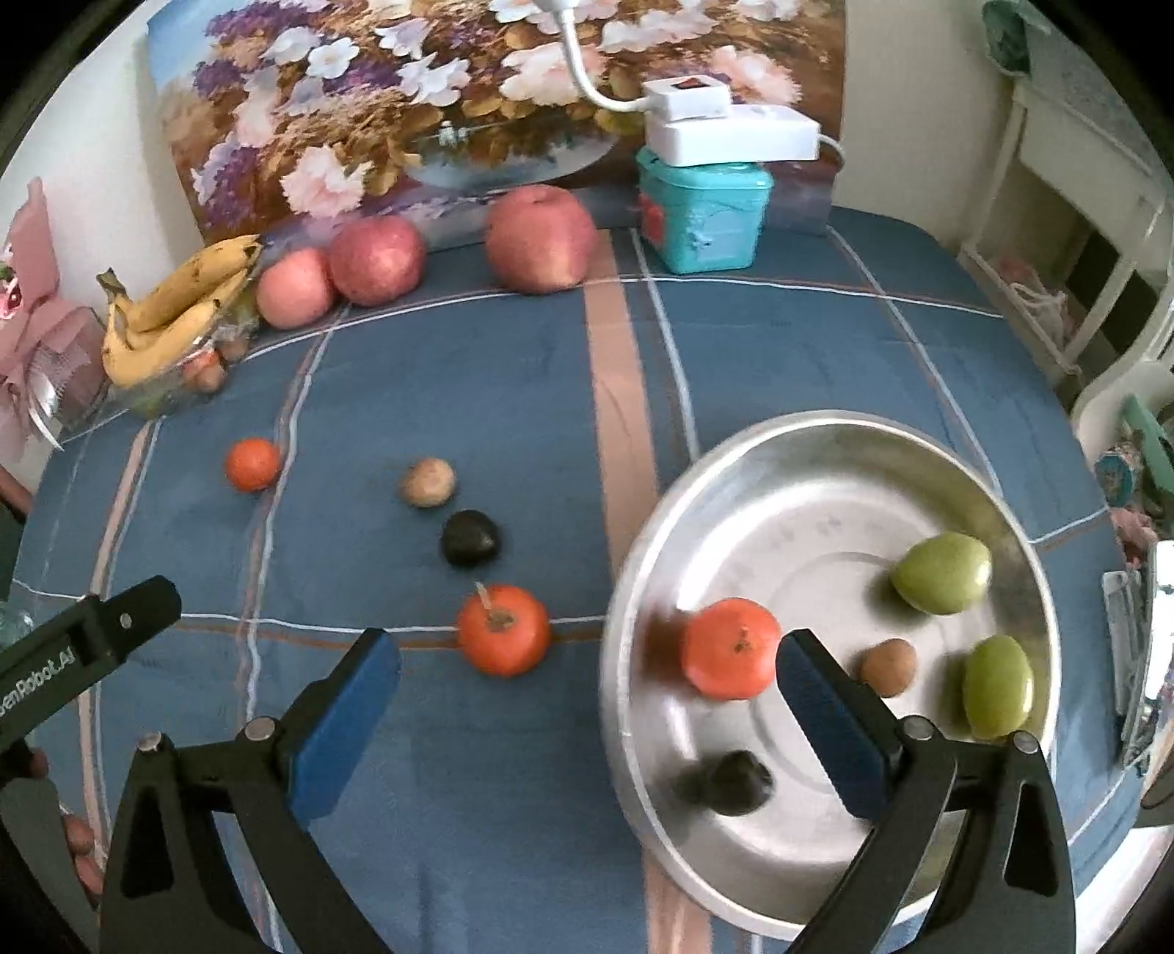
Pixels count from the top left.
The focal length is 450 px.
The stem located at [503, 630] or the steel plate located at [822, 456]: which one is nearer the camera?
stem
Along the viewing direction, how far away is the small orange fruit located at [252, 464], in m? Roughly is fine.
0.20
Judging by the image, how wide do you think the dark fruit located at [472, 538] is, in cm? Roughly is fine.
3
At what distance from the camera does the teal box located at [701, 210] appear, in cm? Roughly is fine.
23
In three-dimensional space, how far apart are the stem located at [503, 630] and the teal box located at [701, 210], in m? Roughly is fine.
0.26
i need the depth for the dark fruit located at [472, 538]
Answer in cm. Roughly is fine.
18
